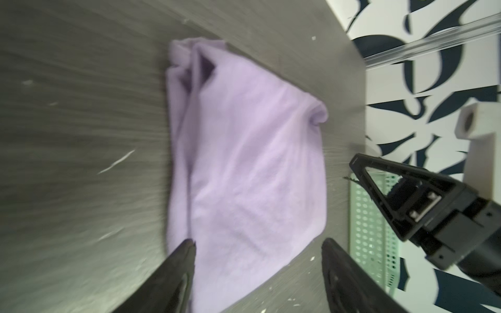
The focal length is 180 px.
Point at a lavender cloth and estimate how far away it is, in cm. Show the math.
Position in the image: (248, 203)
Endpoints: (247, 59), (247, 293)
Size in the image = 293 − 59 = 234 px
Actual size ≈ 24.2 cm
Distance from the camera = focal length × actual size ÷ size in the image = 180 × 24.2 ÷ 234 = 18.6 cm
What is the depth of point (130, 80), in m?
0.127
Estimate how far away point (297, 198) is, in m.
0.254
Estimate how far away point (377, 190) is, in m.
0.175
